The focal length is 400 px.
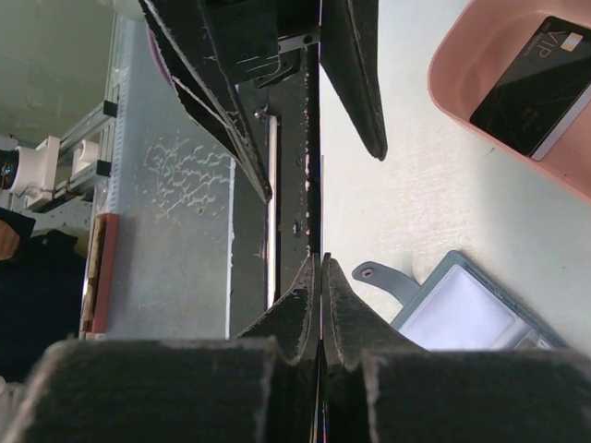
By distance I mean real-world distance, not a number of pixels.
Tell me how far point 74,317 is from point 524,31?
1065mm

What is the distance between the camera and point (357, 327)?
8.3cm

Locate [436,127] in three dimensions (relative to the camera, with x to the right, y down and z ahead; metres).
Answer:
(0.114, -0.076, 0.314)

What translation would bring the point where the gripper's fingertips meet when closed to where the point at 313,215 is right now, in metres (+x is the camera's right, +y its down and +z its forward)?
(0.009, -0.023, 0.246)

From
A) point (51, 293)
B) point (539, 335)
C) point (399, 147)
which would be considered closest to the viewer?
point (539, 335)

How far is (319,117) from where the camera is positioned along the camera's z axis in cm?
41.1

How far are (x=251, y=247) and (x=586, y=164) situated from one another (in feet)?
1.055

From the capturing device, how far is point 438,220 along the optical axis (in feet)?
0.988

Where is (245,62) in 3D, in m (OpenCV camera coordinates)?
(-0.027, -0.086, 0.216)

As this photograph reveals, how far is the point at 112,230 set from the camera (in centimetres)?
70.1

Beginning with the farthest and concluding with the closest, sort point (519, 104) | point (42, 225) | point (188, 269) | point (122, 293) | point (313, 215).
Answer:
point (42, 225), point (122, 293), point (188, 269), point (313, 215), point (519, 104)

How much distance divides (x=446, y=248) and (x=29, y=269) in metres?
1.017

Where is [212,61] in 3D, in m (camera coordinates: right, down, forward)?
(-0.035, -0.068, 0.171)

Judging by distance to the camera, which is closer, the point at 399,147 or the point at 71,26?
the point at 399,147

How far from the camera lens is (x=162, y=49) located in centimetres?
19.0

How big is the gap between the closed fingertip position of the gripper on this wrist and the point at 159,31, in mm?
127

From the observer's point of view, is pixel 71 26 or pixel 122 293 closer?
pixel 122 293

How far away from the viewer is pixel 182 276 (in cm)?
54.2

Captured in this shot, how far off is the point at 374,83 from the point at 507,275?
164 mm

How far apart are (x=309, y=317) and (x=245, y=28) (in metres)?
0.164

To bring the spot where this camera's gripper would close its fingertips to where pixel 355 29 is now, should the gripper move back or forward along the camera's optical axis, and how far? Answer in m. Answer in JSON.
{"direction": "forward", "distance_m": 0.029}

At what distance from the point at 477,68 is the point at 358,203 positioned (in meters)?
0.144

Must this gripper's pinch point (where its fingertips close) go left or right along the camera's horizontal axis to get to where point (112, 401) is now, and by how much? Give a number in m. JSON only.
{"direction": "left", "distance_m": 0.024}

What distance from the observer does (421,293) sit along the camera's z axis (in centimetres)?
29.4

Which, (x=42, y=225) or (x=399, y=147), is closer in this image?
(x=399, y=147)

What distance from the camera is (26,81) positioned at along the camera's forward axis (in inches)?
64.34

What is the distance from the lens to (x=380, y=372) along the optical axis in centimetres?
3.2
